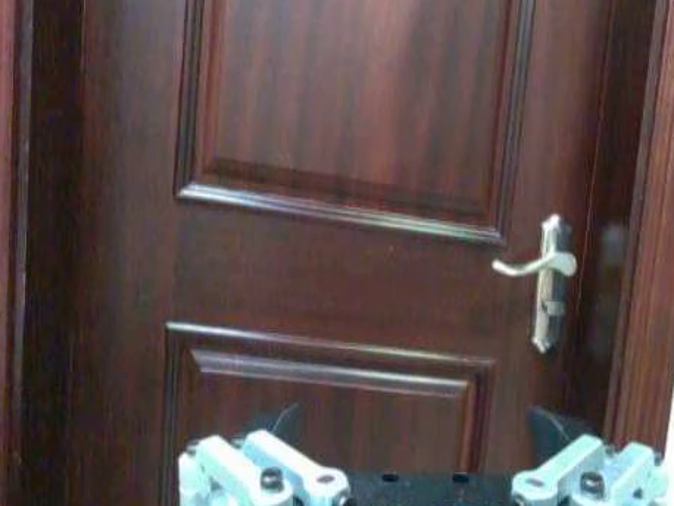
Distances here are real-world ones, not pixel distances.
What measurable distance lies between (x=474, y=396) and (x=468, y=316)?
0.091 m

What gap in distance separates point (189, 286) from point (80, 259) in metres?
0.139

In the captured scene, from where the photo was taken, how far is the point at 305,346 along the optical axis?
69.2 cm

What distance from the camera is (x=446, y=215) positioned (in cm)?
67.5

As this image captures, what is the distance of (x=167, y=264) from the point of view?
2.250 feet

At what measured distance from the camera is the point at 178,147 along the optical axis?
0.674 metres

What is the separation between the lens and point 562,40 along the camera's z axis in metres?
0.652

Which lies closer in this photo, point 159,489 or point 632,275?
point 632,275

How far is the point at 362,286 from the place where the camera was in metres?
0.684

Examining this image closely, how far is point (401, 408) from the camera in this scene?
69.8 centimetres

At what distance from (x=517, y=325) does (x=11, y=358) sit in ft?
2.101

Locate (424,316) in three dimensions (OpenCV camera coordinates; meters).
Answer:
(0.127, 0.069, 0.687)

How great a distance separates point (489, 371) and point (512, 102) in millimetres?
294

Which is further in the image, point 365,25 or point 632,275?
point 365,25

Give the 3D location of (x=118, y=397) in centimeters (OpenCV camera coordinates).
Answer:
(-29.9, 15.1, 70.2)

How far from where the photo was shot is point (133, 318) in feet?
2.272

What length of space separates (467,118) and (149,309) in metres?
0.481

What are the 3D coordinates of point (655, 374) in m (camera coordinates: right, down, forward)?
(0.399, 0.114, 0.564)

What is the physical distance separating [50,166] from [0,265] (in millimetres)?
99

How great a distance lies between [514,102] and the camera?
2.167 ft

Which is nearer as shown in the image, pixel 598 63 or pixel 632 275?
pixel 632 275
